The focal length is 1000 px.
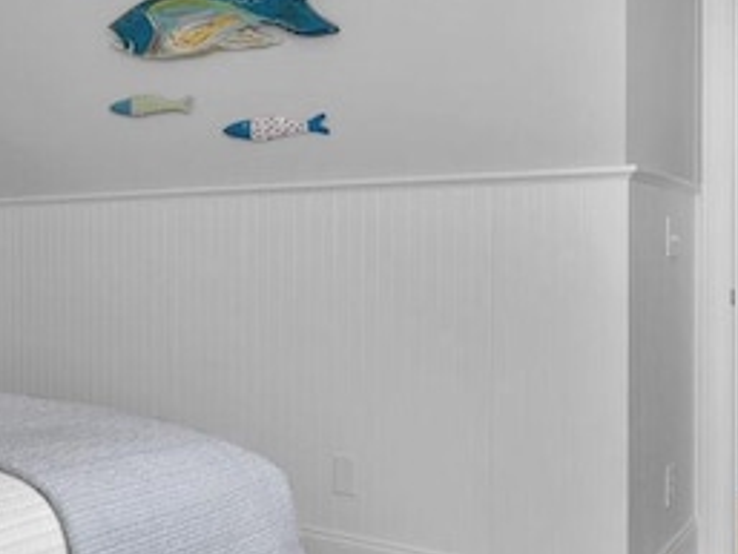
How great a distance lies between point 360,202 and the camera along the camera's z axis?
3.05m

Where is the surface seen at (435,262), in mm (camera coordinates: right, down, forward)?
(178, -42, 2942)

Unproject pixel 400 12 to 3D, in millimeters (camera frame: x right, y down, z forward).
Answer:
(83, -784, 3007)

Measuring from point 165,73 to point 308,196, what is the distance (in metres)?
0.78

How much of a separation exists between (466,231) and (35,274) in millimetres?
1793

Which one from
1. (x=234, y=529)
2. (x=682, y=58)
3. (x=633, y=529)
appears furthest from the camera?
(x=682, y=58)

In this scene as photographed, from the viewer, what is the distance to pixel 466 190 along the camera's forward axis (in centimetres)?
290

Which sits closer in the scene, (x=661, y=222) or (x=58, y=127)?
(x=661, y=222)

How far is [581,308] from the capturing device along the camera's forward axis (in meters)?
2.77

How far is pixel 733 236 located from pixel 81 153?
2279 mm

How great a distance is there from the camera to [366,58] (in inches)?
121

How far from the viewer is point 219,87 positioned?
3.35 meters

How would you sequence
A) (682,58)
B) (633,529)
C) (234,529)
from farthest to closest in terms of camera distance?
1. (682,58)
2. (633,529)
3. (234,529)

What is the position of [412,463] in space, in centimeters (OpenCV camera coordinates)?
(11, 55, 299)

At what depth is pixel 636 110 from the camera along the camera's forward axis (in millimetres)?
2795

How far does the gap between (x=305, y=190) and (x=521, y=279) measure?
0.74 m

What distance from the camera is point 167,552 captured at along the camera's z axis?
143cm

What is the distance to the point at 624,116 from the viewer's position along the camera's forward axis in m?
2.72

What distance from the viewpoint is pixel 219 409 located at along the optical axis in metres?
3.30

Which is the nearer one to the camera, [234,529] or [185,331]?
[234,529]

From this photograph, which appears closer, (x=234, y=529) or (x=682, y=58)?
(x=234, y=529)

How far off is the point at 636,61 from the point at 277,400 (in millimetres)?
1442

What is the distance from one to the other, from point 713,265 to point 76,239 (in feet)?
7.23
